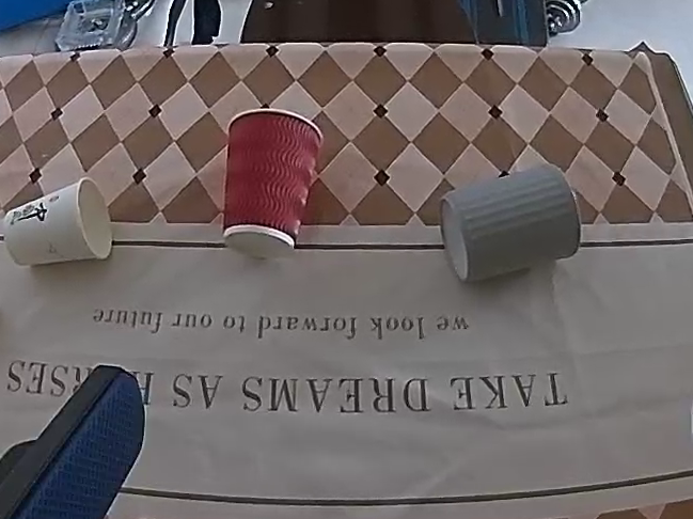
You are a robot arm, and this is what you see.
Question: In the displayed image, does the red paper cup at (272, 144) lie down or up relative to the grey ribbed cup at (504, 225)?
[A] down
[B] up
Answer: B

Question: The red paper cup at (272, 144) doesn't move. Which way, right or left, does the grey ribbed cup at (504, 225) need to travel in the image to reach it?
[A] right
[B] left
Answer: B

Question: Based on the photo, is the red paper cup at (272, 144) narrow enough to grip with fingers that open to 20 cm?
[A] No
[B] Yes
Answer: B

